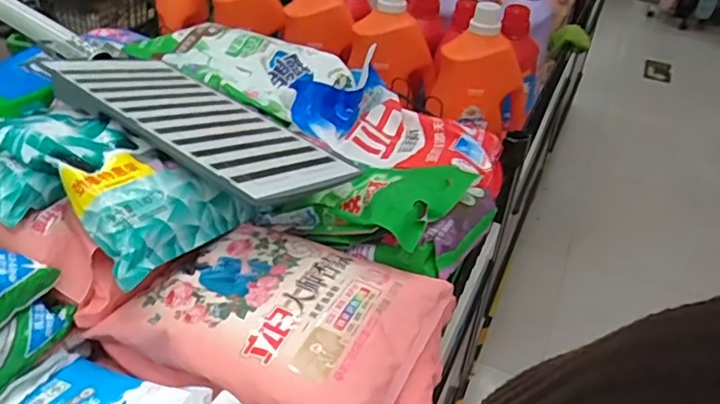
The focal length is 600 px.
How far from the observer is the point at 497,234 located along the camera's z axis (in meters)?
1.163

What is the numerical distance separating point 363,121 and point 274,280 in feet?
1.476

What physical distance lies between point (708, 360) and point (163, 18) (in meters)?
1.408

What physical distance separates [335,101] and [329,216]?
358 mm

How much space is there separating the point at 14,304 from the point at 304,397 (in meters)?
0.292

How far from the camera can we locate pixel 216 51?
996 millimetres

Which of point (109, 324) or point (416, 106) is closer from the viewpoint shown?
point (109, 324)

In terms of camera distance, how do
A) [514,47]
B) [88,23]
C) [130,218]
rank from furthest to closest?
[88,23]
[514,47]
[130,218]

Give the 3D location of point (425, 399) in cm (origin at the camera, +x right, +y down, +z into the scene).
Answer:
(7.0, 21.2, 63.9)

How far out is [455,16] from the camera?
1262mm

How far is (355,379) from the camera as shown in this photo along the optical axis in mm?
573

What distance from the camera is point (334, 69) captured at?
106.6cm

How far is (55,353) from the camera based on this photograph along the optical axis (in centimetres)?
61.6

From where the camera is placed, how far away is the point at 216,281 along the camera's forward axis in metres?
0.649

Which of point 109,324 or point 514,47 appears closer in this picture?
point 109,324

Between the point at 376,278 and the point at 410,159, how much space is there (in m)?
0.310

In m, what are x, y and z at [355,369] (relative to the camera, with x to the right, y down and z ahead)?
(-0.005, 0.163, 0.580)

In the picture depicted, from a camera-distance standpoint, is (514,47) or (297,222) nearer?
(297,222)

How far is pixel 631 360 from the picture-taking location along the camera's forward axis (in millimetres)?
179

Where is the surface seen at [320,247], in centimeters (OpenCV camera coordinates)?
(-4.9, 5.6, 73.9)

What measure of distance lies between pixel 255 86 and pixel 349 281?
404 millimetres

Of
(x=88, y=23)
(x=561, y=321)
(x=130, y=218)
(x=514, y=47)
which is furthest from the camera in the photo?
(x=88, y=23)

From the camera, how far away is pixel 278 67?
1.004m
